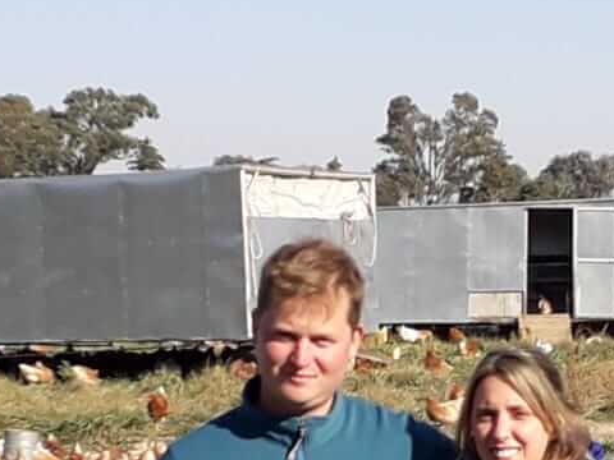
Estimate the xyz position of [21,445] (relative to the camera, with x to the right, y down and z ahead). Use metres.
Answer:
(-2.26, 1.72, 12.75)

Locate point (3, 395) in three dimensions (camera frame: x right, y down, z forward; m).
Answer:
(-3.46, 1.91, 18.47)

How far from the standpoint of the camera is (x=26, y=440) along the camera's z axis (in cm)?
1278

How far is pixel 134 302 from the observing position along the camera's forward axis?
20.4 metres

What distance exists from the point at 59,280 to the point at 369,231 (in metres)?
4.40

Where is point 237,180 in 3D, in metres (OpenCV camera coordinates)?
(-0.84, -0.59, 19.77)

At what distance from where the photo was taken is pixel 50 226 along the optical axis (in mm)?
20773

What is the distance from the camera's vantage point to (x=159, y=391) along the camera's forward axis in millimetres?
17860

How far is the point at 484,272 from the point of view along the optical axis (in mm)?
26397

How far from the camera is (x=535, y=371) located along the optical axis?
2849 millimetres

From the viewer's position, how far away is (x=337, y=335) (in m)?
2.86

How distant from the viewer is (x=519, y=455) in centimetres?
281

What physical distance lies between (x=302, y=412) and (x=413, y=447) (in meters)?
0.24

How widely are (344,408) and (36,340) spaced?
60.1 ft

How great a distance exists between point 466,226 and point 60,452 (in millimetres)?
14140

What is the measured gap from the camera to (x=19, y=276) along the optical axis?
21.0 metres
